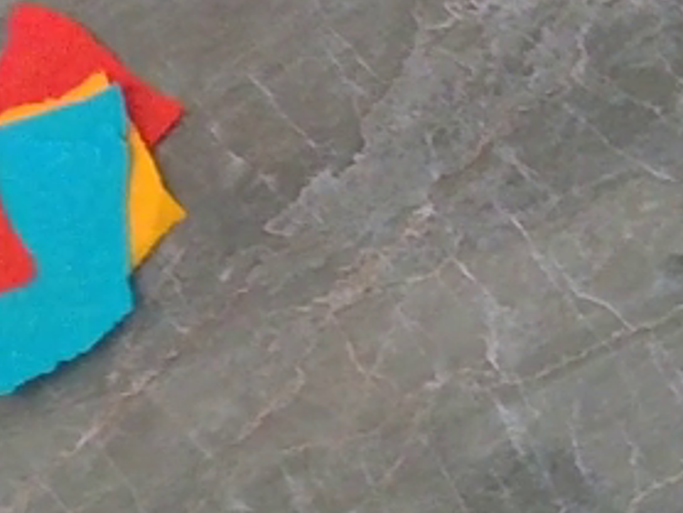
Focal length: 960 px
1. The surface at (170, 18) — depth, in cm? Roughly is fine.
Roughly 24 cm.
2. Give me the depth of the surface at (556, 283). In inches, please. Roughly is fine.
Roughly 8 in from the viewpoint.
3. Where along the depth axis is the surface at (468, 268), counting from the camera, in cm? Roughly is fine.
Approximately 21 cm.
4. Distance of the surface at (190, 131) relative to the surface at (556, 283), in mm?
Close to 93 mm.
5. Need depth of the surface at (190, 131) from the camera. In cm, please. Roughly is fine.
Roughly 23 cm from the viewpoint.
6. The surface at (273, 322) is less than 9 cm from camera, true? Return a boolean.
False
